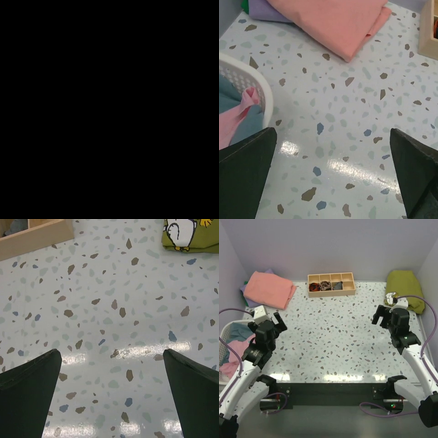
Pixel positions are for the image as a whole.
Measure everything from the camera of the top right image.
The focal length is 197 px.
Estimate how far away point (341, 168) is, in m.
0.33
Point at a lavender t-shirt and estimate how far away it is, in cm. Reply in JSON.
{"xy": [262, 8], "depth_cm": 40.3}
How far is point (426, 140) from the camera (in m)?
0.38
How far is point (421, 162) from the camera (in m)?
0.09
